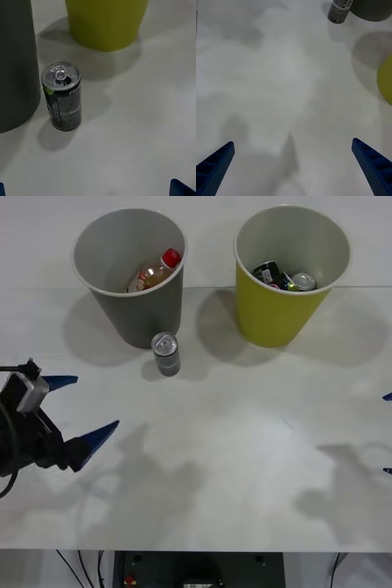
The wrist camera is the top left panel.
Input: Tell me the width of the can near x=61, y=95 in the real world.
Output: A grasp on the can near x=61, y=95 requires a jaw opening of about 4.8cm.
